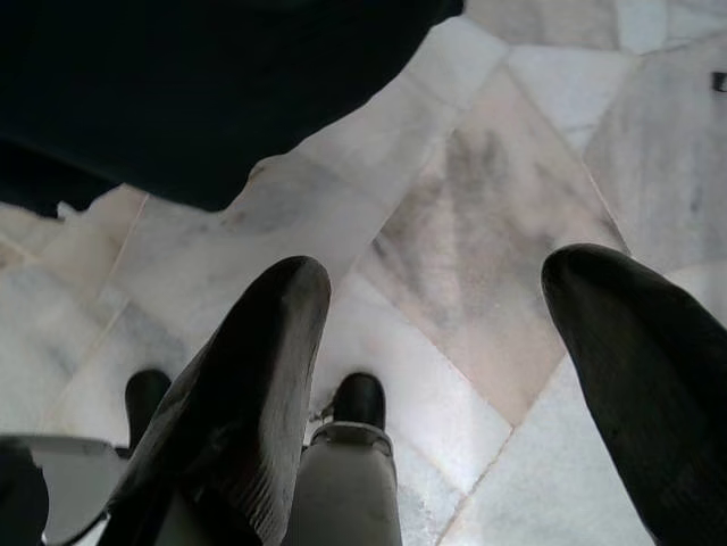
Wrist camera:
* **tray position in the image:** Not in this picture
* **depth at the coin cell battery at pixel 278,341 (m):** No coin cell battery in this image
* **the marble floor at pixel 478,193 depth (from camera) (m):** 0.664
